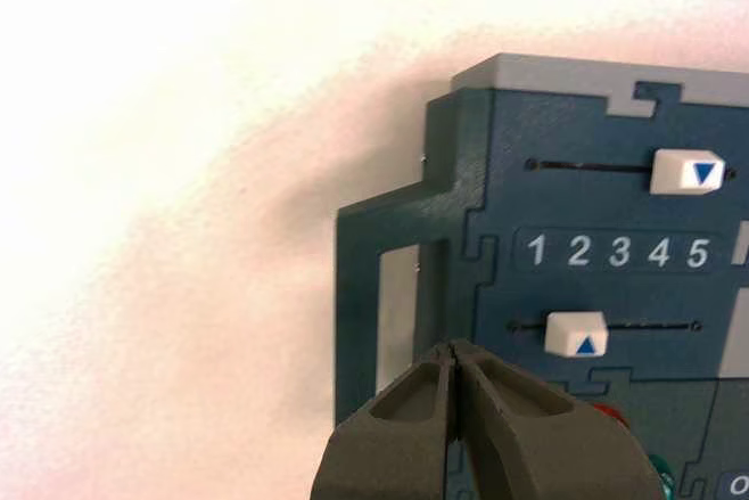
Teleop here, how wide is the top slider near <685, 172> so I can set the jaws in centimeters? Answer: 1.4
Measure the straight-line distance from the top slider near <685, 172> to the bottom slider near <576, 335>. Give it in centimeters. Answer: 6.0
